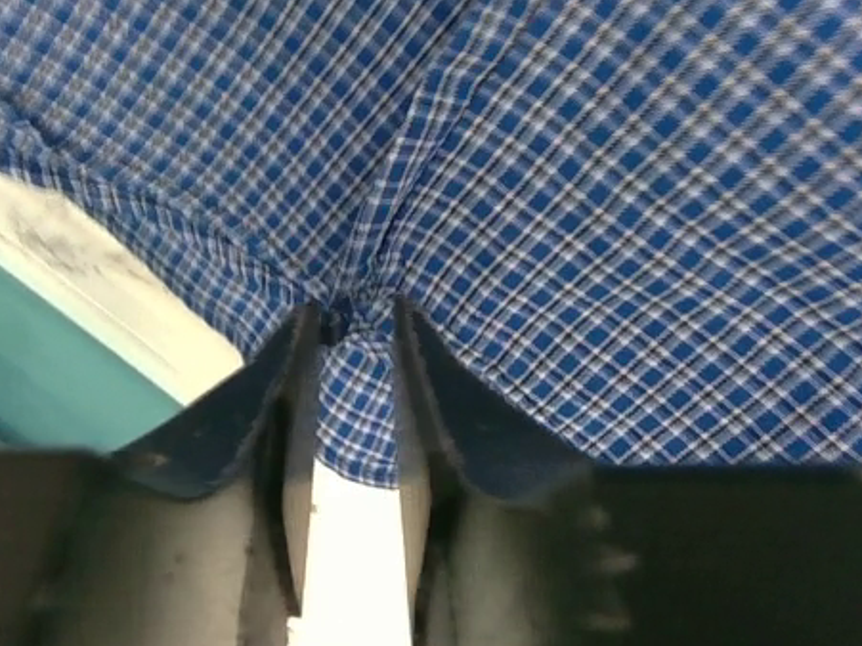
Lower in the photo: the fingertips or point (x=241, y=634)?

Point (x=241, y=634) is lower in the photo.

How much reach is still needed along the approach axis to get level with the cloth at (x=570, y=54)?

The cloth at (x=570, y=54) is 32 mm ahead.

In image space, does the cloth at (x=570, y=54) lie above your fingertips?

Yes.

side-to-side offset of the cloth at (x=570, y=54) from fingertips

Should be 40 mm to the right.

